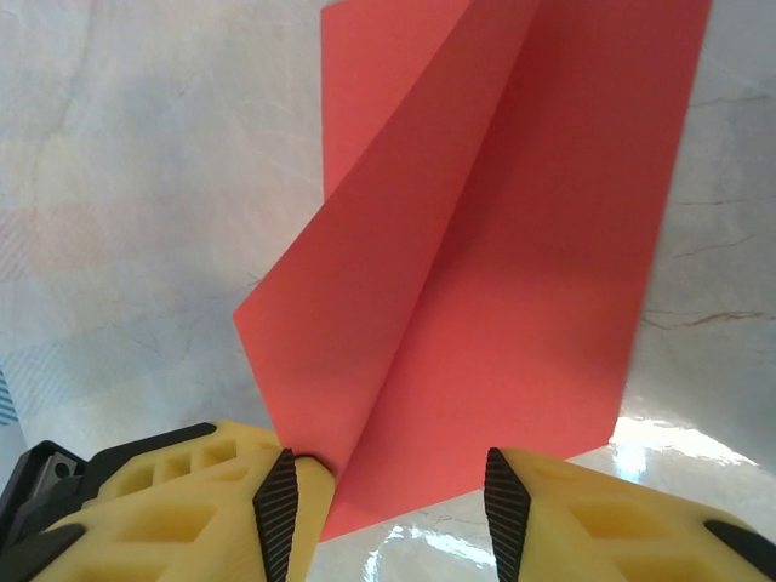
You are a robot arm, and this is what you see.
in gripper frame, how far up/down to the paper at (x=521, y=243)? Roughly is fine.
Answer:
You'd move 3 cm up.
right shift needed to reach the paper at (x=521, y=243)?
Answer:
Yes.
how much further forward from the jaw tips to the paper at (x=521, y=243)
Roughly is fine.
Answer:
About 4 cm, forward only.
